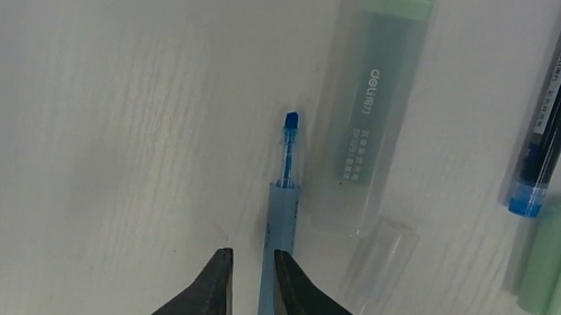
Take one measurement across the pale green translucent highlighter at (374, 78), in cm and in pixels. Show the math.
Actual size ≈ 2.5 cm
Edges: (335, 68), (409, 88)
Size in the image = √((409 − 335)² + (88 − 68)²) = 77 px
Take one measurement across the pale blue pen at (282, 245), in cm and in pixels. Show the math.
Actual size ≈ 1.1 cm
Edges: (265, 244), (293, 247)
Size in the image = √((293 − 265)² + (247 − 244)²) = 28 px
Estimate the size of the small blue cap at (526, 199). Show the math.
Actual size ≈ 1.0 cm
Edges: (522, 215), (531, 186)
Size in the image = √((531 − 522)² + (215 − 186)²) = 30 px
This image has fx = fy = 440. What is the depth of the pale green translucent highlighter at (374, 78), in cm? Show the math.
Distance from the camera = focal length × actual size ÷ size in the image = 440 × 2.5 ÷ 77 = 14.3 cm
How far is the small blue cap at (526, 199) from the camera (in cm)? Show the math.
Distance from the camera = focal length × actual size ÷ size in the image = 440 × 1.0 ÷ 30 = 14.7 cm
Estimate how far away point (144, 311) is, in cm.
18.5
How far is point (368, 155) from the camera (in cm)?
14.4
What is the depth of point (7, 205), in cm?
17.8
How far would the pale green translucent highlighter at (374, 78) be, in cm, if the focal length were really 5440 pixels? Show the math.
Distance from the camera = focal length × actual size ÷ size in the image = 5440 × 2.5 ÷ 77 = 176.6 cm
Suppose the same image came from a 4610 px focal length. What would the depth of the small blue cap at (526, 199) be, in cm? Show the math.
Distance from the camera = focal length × actual size ÷ size in the image = 4610 × 1.0 ÷ 30 = 153.7 cm
